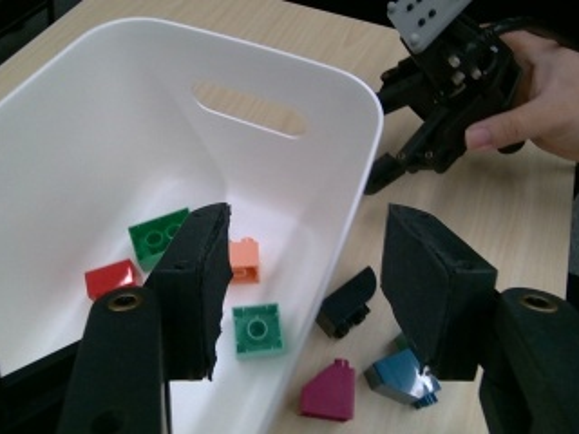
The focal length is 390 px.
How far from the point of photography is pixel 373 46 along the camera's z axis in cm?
46.1

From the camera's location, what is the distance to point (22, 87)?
7.83 inches

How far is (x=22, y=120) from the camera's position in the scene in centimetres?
20.5

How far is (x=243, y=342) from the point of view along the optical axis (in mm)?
257

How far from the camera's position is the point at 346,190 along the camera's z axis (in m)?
0.25

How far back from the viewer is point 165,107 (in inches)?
11.13

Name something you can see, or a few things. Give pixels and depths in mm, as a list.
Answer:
- bin wall (28,136): 212 mm

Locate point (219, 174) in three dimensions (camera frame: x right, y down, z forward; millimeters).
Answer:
(-59, -36, 330)

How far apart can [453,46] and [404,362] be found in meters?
0.20

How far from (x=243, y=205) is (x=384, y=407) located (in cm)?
18.4

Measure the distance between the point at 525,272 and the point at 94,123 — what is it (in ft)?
1.10

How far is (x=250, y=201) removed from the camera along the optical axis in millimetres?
331

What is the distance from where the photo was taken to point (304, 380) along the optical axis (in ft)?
0.88

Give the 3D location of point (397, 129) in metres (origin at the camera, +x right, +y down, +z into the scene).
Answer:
(0.105, -0.086, 0.390)

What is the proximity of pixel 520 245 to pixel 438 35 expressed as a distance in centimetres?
18.7

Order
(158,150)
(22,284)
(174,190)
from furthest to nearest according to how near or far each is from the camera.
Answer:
1. (174,190)
2. (158,150)
3. (22,284)

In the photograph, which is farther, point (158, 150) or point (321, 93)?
point (158, 150)
